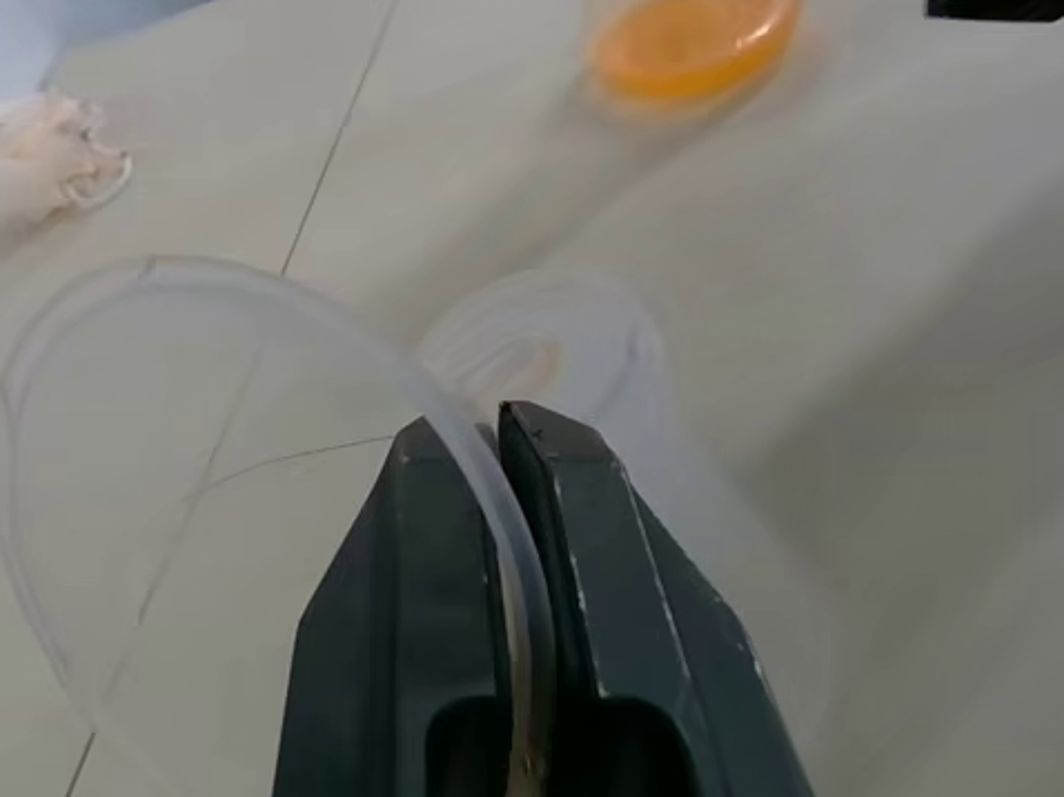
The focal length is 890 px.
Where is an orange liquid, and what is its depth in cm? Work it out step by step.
Pixel: (691, 38)
Edges: (590, 59), (794, 34)
Apparent span = √((794 − 590)² + (59 − 34)²) = 206 px
True span ≈ 9.3 cm
Depth = focal length × true span / apparent span = 890 × 9.3 / 206 = 40.2 cm
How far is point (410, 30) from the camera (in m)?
0.570
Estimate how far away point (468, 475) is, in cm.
7.4
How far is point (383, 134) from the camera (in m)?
0.488
